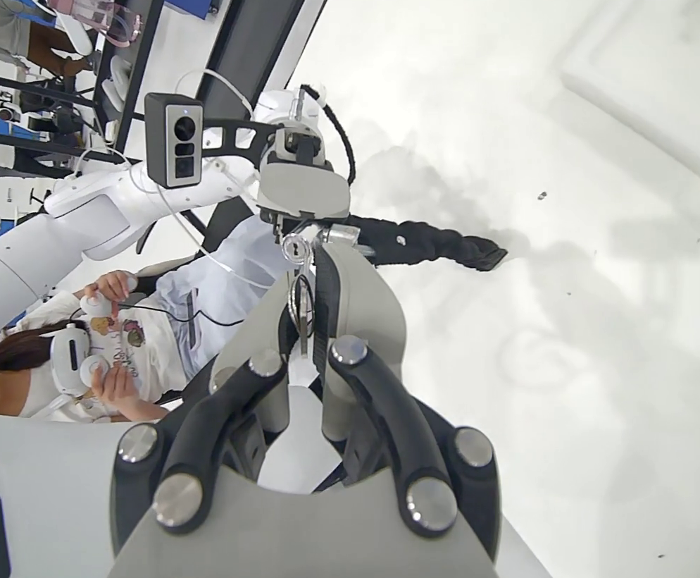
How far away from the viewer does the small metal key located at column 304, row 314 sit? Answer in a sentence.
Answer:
It's roughly 11.0 cm from the lens.
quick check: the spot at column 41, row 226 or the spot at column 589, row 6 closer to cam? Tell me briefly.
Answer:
The spot at column 589, row 6, I think.
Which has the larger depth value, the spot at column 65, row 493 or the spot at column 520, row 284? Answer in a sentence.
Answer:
The spot at column 520, row 284 is further.
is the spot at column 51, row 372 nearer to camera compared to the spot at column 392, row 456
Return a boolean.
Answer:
false
